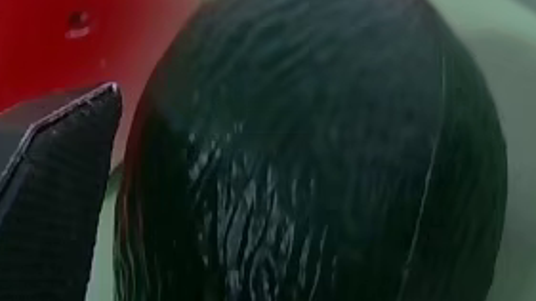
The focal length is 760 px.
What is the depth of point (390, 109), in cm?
9.9
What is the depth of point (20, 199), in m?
0.069
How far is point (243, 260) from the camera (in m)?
0.089
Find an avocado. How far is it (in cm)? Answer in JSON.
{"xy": [311, 210], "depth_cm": 9.0}
